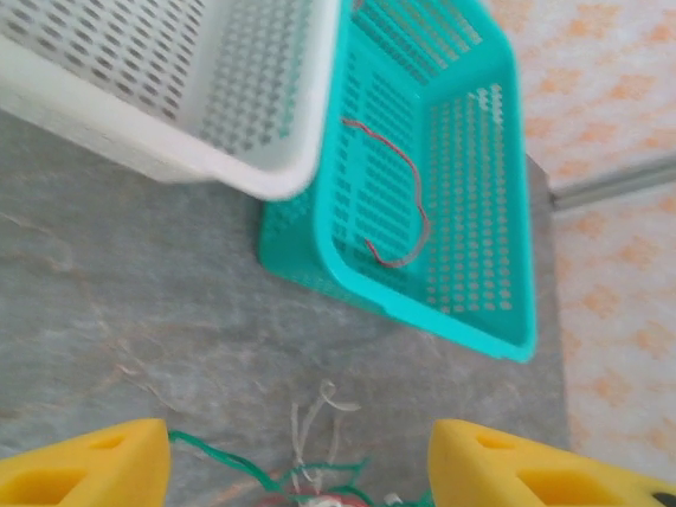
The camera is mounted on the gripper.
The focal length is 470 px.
The move that takes the tool tip to the white basket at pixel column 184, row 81, in its own frame, is 8 cm to the left, 5 cm up and 28 cm forward.
